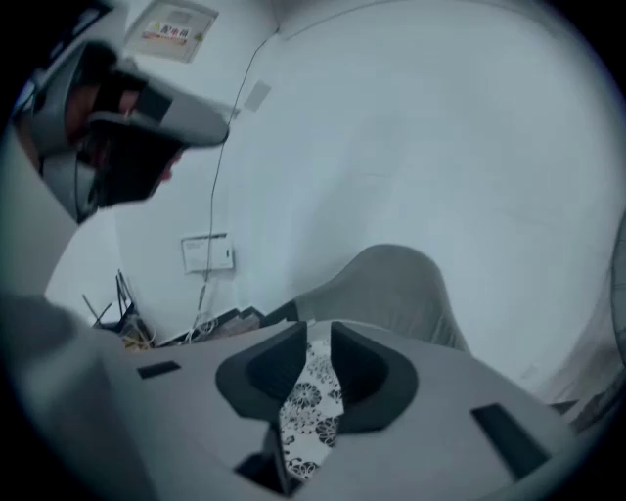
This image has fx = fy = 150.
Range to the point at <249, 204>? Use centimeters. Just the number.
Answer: 74.8
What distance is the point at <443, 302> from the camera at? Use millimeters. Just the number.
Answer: 326
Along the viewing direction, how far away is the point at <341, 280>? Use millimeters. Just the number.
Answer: 454
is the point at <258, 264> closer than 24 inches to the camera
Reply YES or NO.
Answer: NO
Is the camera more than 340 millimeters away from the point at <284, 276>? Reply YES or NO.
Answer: YES
